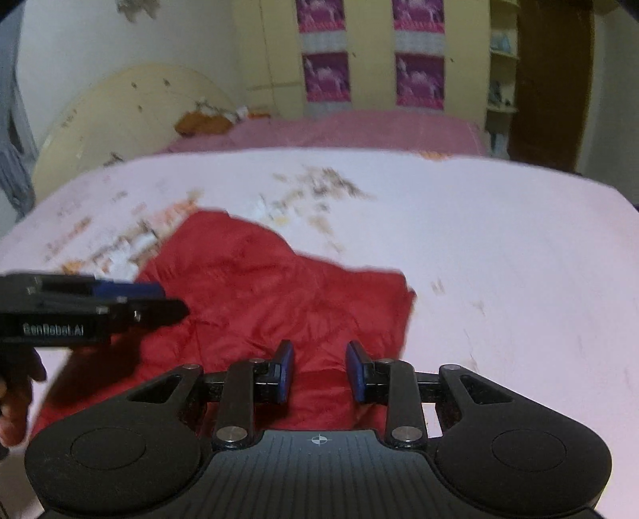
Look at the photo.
> What's the distance from my viewpoint to the sheet at (479, 240)?
about 13 inches
> How far away does the spot at (475, 205) sit from the point where this was shot?
about 16 inches
> Given the spot at (487, 268) and the spot at (206, 187), return the one closer to the camera.
the spot at (487, 268)
> the spot at (418, 38) or the spot at (555, 177) nearer to camera
the spot at (555, 177)
> Under 31 inches from the camera, the spot at (396, 165)? True or false?
true
> In this picture, how far from the camera is the spot at (82, 226)?
about 19 inches
> what is distance between the spot at (475, 205) and the sheet at (479, 240)
about 3 inches
> how far between the spot at (396, 165) and the spot at (418, 38)
about 81 inches
